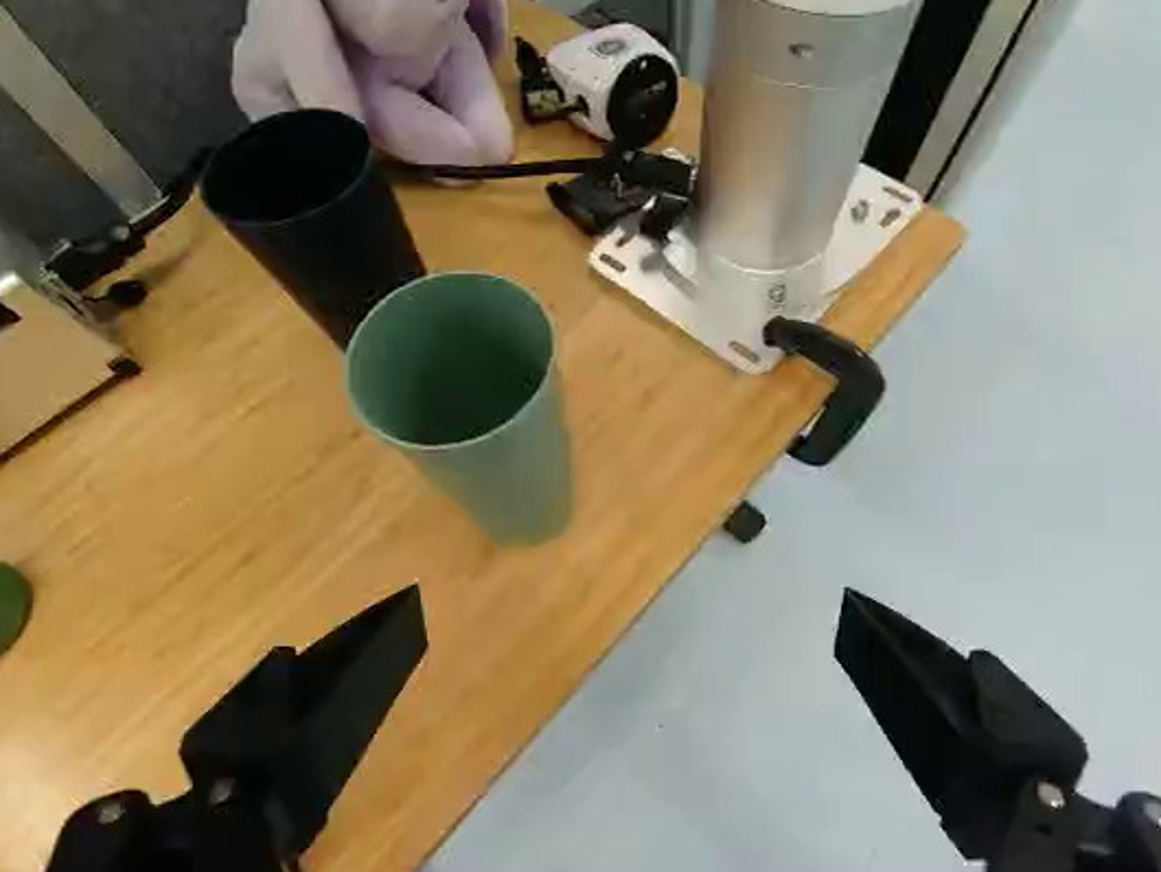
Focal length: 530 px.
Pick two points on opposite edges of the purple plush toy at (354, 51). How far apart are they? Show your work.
Physical span: about 25.5 cm
Endpoints: (233, 51), (507, 51)
Span in pixels = 507 - 233 = 274 px
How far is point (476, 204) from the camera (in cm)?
48.8
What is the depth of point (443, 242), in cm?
47.1
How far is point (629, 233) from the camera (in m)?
0.458
